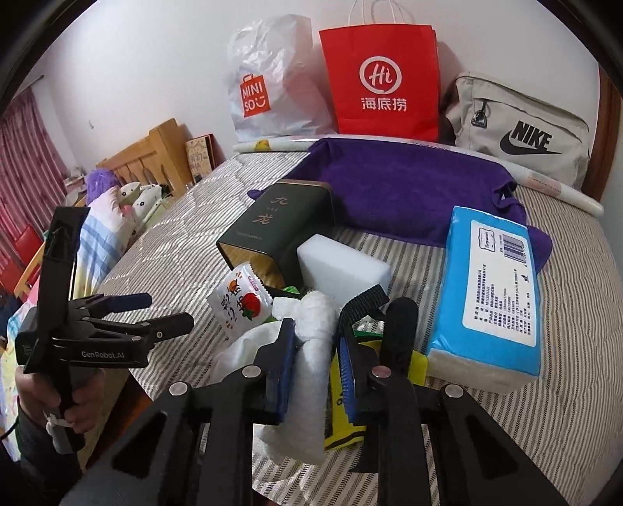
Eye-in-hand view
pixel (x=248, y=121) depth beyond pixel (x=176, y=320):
321 millimetres
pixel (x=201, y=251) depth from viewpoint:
322 millimetres
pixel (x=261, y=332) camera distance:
151 millimetres
